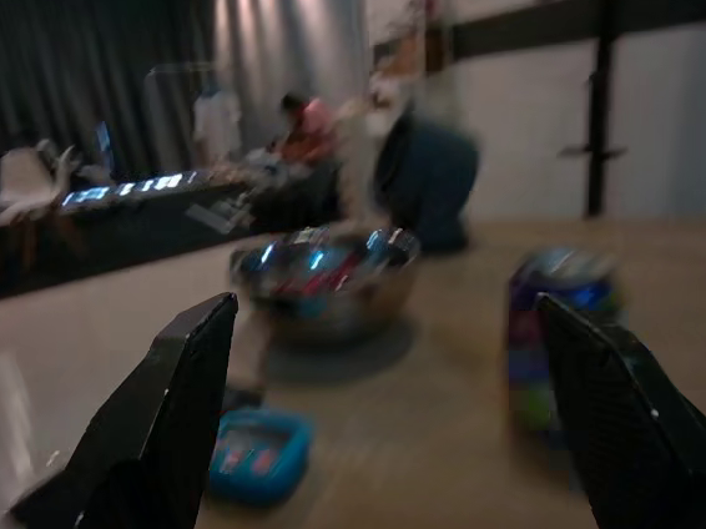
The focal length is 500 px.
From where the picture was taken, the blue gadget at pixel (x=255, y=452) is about 27.1 centimetres away.
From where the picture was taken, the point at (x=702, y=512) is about 6.2 centimetres away.
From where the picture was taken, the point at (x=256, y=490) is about 25.0 centimetres away.
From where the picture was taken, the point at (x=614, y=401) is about 7.8 centimetres away.
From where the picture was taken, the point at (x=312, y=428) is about 30.5 centimetres away.
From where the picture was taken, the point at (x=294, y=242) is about 49.6 centimetres away.
